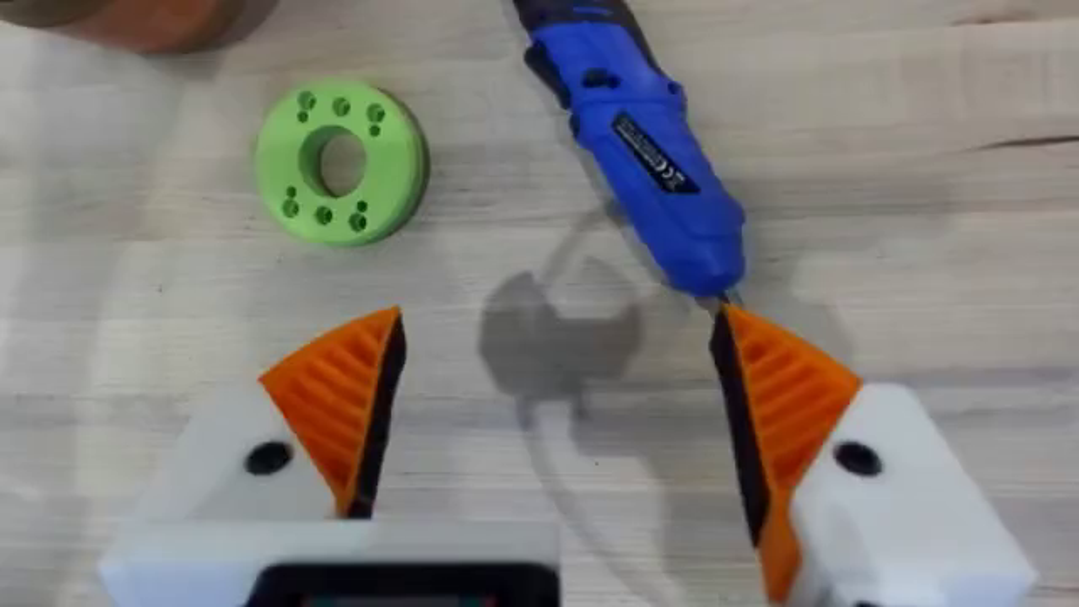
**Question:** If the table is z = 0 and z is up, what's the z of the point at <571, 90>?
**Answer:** It's 0.041 m up.

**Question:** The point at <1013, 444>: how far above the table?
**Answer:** Its height is 0.000 m.

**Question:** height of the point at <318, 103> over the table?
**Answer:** It's 0.021 m up.

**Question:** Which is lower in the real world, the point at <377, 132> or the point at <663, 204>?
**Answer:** The point at <377, 132> is lower.

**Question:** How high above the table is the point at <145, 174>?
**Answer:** Its height is 0.000 m.

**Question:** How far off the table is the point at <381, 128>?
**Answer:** Its height is 0.021 m.

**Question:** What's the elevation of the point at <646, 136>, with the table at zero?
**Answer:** It's 0.047 m up.

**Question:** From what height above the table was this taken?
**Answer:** The camera is at 0.333 m.

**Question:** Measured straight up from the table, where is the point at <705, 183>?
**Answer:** It's 0.044 m up.

